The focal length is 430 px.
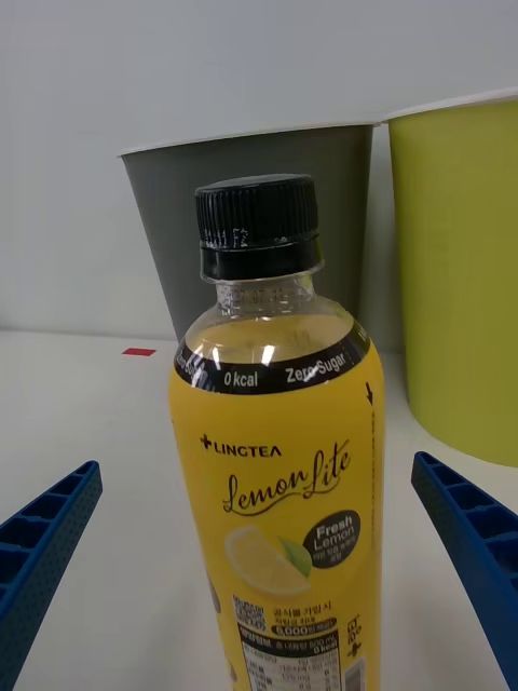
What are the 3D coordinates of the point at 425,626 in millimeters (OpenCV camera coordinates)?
(82, 133, 201)

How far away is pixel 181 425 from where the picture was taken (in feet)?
0.363

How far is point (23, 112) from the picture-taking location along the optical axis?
0.512 m

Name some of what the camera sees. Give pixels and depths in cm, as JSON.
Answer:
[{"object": "bottle", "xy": [278, 486], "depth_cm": 10.3}]

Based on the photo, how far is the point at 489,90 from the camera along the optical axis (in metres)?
0.351

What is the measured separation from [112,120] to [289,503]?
0.510m

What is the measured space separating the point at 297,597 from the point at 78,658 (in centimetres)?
15.5

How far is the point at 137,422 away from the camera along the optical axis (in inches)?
15.84

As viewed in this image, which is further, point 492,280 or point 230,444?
point 492,280

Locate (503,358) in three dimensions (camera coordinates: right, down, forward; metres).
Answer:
(0.153, 0.006, 0.259)

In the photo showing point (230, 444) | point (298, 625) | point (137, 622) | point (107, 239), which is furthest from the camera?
point (107, 239)

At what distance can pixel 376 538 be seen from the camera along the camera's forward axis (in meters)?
0.127

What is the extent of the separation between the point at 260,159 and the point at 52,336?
0.520 metres

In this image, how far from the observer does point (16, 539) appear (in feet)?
0.364

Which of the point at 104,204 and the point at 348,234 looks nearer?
the point at 348,234

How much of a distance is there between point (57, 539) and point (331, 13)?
45.0 cm

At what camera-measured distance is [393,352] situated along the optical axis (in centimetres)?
47.8

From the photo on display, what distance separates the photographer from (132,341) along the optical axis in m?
0.601
